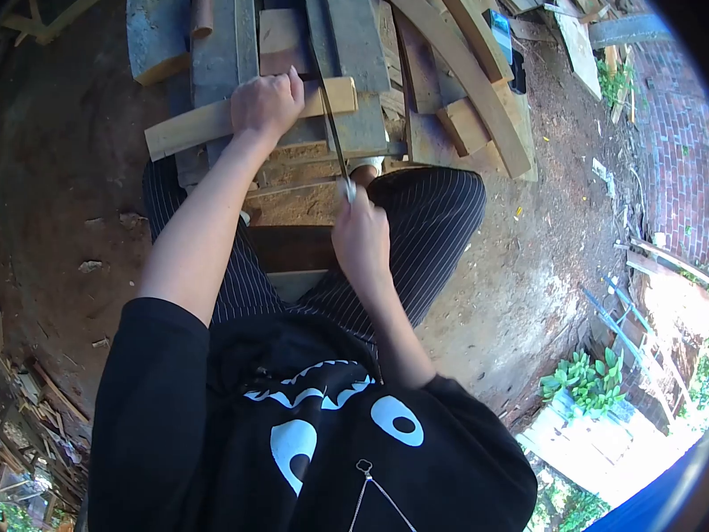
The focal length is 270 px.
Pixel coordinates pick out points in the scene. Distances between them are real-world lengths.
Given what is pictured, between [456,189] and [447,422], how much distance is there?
334 millimetres

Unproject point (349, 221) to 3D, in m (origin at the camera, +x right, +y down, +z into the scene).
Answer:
(-0.006, -0.051, 0.308)

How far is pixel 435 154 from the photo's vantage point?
407 millimetres

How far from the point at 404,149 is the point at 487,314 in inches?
50.20

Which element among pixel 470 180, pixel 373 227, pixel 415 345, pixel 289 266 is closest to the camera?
pixel 373 227

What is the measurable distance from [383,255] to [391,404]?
163 millimetres

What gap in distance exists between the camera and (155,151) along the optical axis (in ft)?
0.85

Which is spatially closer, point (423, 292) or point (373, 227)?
point (373, 227)

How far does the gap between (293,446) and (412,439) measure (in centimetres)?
9.6

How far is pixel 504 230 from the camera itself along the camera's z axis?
124.9 cm

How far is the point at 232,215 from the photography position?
0.741ft

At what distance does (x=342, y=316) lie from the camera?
45.3 centimetres

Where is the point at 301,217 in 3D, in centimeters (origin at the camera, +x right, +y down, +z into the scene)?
(-19.6, -18.3, 99.6)

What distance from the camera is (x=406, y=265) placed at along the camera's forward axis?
1.365 feet

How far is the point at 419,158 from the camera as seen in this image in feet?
1.32

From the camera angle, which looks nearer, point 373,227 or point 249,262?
point 373,227

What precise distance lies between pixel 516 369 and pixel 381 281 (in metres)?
2.00

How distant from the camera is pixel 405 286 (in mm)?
418

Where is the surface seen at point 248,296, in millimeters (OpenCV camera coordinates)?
(-174, 49, 422)

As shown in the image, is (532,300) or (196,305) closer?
(196,305)

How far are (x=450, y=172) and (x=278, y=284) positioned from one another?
38.4 cm

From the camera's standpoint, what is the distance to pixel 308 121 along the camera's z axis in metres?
0.32

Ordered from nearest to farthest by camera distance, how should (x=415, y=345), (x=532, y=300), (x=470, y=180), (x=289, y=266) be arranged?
(x=415, y=345) < (x=470, y=180) < (x=289, y=266) < (x=532, y=300)
